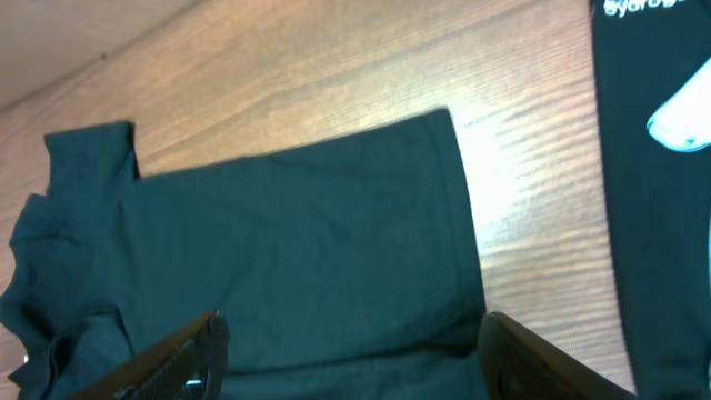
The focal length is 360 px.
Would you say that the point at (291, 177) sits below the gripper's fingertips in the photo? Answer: No
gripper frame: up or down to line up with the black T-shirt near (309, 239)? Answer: Down
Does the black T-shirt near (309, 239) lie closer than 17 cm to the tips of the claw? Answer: No
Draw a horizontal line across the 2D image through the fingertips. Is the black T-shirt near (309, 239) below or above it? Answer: Above
